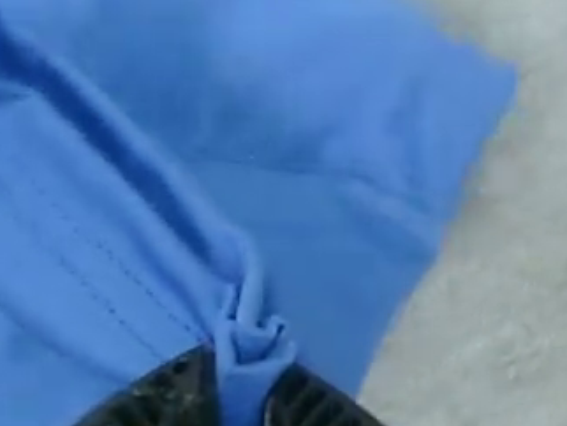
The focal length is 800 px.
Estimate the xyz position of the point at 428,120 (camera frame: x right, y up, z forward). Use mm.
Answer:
(38, 24, 212)

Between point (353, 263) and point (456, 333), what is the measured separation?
4.3cm

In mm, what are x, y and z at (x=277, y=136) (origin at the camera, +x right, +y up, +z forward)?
(-2, 20, 209)

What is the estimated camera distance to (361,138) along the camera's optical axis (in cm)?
21.1

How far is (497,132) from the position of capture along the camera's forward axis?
224mm

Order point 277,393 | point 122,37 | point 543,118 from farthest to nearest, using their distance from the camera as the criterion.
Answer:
point 543,118, point 122,37, point 277,393

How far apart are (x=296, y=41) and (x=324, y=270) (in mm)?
60

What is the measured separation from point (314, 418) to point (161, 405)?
0.073ft

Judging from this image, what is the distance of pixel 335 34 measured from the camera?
20.6cm

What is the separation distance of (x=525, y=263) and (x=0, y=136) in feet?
0.484

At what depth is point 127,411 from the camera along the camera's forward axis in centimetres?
11.0

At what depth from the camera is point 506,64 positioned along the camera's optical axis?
0.717 feet

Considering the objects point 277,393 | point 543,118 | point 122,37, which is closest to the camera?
point 277,393

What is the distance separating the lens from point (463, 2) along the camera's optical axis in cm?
21.4

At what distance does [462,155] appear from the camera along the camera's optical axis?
215 millimetres

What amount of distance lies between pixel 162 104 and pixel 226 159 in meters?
0.021

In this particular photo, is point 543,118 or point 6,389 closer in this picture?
point 6,389

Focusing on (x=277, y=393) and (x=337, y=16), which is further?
(x=337, y=16)

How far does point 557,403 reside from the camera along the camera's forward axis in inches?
9.70

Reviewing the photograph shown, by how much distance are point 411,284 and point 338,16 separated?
0.075 metres

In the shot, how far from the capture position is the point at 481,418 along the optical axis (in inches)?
9.53

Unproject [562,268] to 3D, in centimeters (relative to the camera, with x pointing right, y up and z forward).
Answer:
(8.3, -1.6, 23.7)

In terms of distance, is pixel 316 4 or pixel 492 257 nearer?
pixel 316 4
